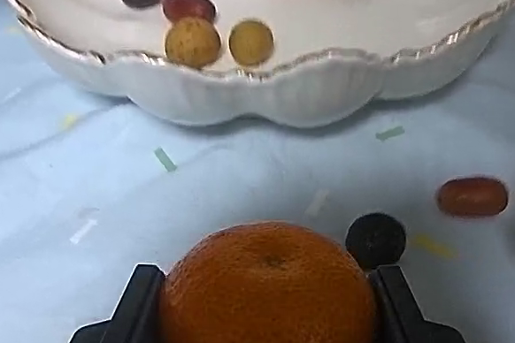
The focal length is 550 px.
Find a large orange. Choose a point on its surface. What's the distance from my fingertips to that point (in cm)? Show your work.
Where the fingertips would meet: at (265, 281), depth ≈ 13.1 cm
Large orange: at (269, 322), depth ≈ 9.5 cm
Forward = object depth - fingertip depth = 9.5 - 13.1 = -3.6 cm
Right of the fingertips ≈ 0.1 cm
Down from the fingertips ≈ -0.2 cm
Straight-line distance = √(forward² + right² + down²) = √((-3.6)² + 0.1² + (-0.2)²) = 3.6 cm
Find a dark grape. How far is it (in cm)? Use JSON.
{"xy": [375, 238], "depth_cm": 19.6}
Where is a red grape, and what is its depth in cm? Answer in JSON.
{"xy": [472, 195], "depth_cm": 20.9}
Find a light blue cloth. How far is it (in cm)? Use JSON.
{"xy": [8, 211], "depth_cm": 22.2}
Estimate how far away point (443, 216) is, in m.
0.21
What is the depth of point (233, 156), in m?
0.24
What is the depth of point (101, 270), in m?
0.20
